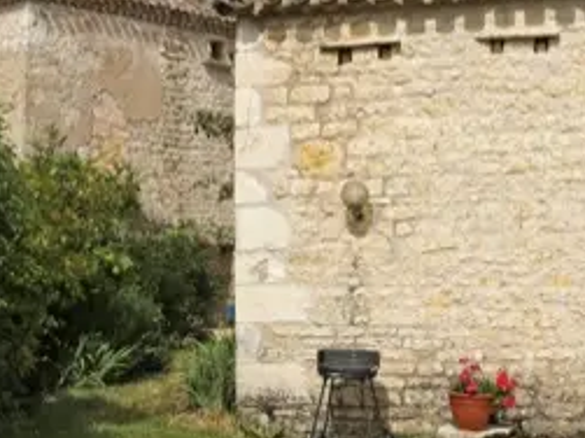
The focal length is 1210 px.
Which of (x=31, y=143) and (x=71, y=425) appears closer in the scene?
(x=71, y=425)

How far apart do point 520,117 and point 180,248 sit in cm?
959

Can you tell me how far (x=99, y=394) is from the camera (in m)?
14.0

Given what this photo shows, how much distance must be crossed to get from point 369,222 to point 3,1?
11.9 m

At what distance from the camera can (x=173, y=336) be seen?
18.6 m

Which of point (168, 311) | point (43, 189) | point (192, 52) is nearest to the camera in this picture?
point (43, 189)

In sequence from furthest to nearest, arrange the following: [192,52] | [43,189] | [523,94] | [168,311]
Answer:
[192,52] → [168,311] → [43,189] → [523,94]

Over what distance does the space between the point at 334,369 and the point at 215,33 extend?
44.9ft

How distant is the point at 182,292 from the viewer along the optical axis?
19.2 m

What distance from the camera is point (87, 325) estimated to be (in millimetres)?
15363

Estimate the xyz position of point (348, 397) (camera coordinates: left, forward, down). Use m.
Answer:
(-0.53, 11.46, 1.65)

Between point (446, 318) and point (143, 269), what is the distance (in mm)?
8006

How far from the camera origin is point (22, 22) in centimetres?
2074

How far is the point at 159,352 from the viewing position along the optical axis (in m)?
16.7

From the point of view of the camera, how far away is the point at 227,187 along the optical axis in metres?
21.3

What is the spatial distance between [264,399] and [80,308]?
426 cm

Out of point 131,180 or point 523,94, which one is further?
point 131,180

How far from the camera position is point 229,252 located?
2251 cm

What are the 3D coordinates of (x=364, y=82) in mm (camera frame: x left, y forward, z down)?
(-693, 11494, -1306)

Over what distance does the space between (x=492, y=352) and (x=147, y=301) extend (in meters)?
6.77

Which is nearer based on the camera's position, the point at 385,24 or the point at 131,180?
the point at 385,24

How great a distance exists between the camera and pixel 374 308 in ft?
37.3

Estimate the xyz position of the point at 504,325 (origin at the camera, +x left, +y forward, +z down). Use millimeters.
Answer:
(-1932, 11027, 958)
